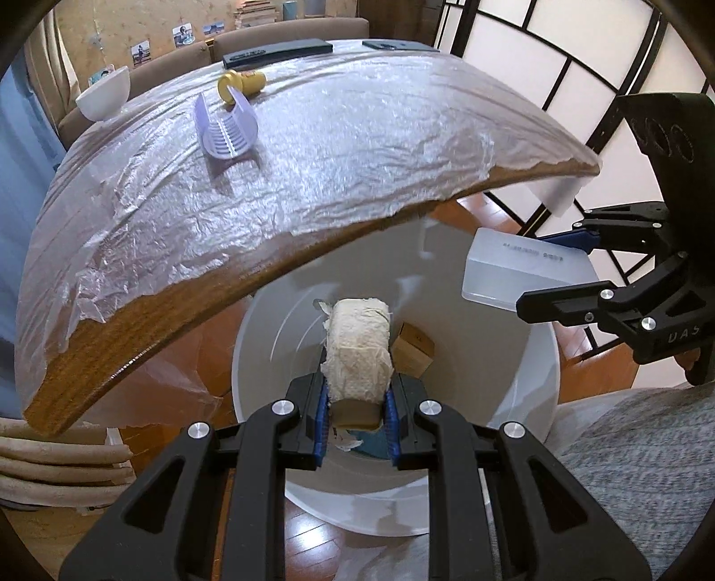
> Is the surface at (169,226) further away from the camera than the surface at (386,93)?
Nope.
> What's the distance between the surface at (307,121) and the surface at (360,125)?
41 millimetres.
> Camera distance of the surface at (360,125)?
178 millimetres.
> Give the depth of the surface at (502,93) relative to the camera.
277 millimetres.
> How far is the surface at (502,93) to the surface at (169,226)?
437 millimetres.
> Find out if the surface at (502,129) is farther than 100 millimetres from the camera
Yep.
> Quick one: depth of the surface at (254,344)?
183 millimetres.
